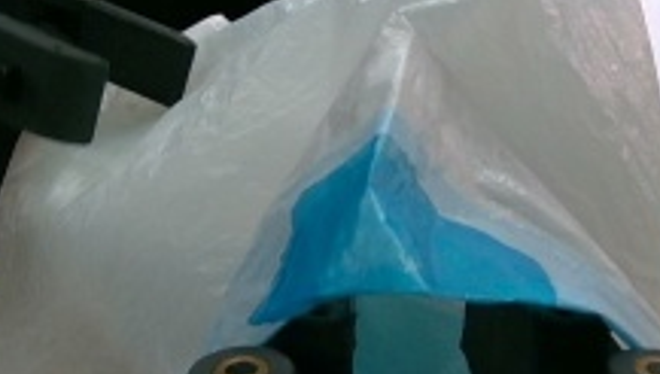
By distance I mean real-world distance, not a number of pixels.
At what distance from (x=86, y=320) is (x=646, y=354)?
5.62 inches

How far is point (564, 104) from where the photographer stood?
0.109 meters

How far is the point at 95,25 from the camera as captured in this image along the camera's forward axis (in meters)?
0.217

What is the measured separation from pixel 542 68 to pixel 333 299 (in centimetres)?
5.5

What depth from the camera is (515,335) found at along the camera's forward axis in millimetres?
83

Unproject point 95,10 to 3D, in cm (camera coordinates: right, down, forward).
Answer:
(-7.4, -5.6, 21.7)

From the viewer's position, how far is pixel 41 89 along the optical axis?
0.170m

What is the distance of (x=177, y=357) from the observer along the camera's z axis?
6.08 inches

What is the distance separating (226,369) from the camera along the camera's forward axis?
0.070 m

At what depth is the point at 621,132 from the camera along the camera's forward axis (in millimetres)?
116

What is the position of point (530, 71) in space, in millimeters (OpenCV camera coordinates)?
(32, -18, 106)

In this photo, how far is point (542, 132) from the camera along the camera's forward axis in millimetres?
107

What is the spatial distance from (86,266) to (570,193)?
0.400 ft

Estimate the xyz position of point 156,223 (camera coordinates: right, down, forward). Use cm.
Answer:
(-4.1, 0.9, 16.0)

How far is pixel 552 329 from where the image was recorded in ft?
0.250
